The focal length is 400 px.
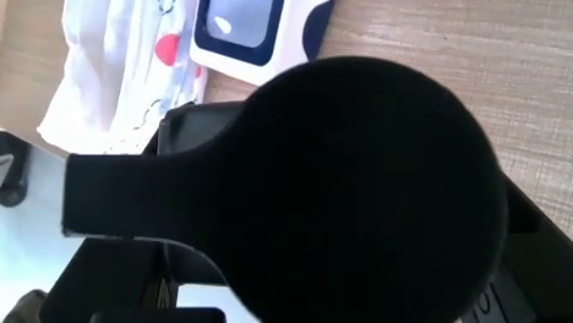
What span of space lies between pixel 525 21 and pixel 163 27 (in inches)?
9.90

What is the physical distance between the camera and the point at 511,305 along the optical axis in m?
0.076

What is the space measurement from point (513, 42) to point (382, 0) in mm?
87

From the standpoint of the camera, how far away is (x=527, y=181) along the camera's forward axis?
22.7cm

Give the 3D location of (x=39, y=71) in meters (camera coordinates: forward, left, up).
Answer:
(0.516, 0.334, 0.122)

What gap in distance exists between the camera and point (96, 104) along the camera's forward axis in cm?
42.3

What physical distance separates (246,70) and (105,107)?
0.683 ft

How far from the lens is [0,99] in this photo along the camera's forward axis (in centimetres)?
58.4

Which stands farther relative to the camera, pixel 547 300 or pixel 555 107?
pixel 555 107

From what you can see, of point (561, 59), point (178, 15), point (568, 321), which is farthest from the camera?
point (178, 15)

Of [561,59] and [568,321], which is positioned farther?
[561,59]

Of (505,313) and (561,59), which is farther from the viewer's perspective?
(561,59)

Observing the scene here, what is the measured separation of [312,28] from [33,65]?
0.441m

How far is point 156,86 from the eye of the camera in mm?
332

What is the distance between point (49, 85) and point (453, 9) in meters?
0.491

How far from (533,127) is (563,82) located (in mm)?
28

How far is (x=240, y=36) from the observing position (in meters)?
0.295

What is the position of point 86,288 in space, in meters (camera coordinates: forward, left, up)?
(0.076, 0.038, -0.024)

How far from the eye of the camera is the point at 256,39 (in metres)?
0.288

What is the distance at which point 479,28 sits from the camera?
0.240 meters

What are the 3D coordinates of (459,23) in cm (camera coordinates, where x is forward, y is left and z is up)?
(24.6, -10.7, 8.5)

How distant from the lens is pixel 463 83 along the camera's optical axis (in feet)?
0.801

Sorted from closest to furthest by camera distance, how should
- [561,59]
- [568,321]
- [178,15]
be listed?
[568,321] < [561,59] < [178,15]
